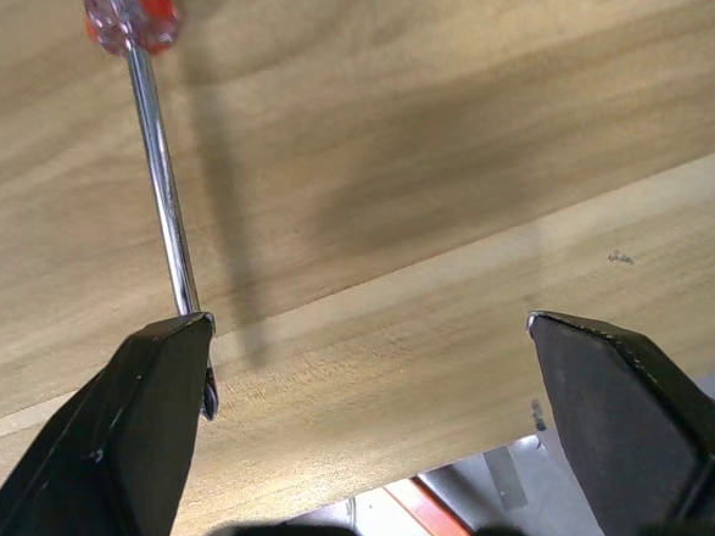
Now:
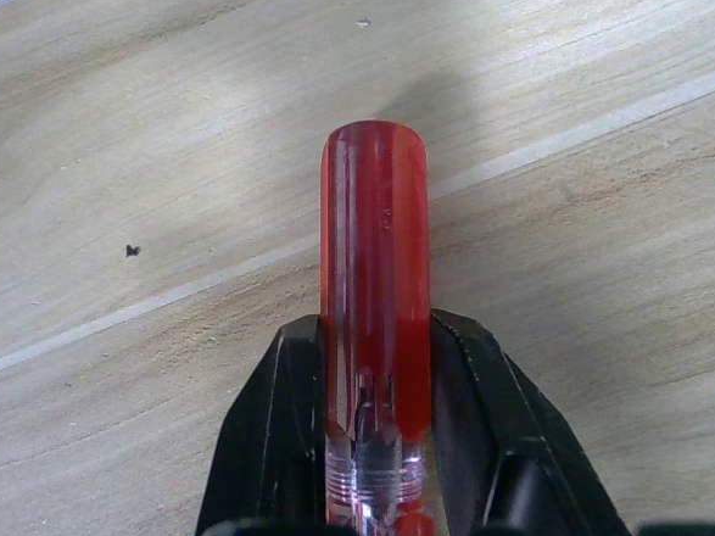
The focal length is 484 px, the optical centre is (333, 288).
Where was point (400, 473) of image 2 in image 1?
out of view
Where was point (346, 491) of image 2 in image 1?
out of view
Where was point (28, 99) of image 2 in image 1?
out of view
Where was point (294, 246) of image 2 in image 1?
out of view
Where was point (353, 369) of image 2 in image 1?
out of view
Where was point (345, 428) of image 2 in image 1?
out of view
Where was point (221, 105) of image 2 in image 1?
out of view
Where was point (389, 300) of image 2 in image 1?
out of view
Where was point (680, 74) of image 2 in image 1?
out of view
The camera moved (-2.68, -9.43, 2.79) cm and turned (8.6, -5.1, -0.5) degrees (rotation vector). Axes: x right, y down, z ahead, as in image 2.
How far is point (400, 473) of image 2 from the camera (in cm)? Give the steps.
In image 1: out of view, so can't triangulate
Depth by eye ≈ 9.2 cm
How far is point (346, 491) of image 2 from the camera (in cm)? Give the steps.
In image 1: out of view, so can't triangulate
Depth by eye ≈ 9.3 cm
